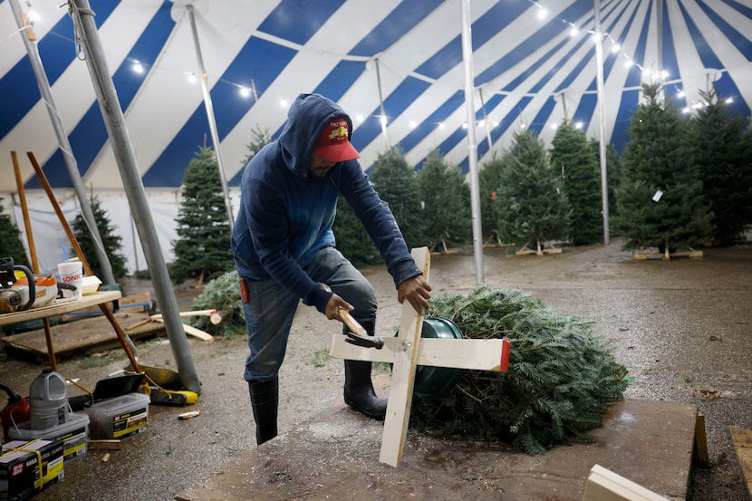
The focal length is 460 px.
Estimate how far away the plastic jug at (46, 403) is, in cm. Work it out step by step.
Opposite edges: (47, 368), (49, 428)
Actual size ≈ 34.6 cm
Size in pixels = sqrt((49 - 47)^2 + (428 - 368)^2) = 60 px
Depth = focal length * actual size / size in pixels = 460 * 34.6 / 60 = 265.3 cm
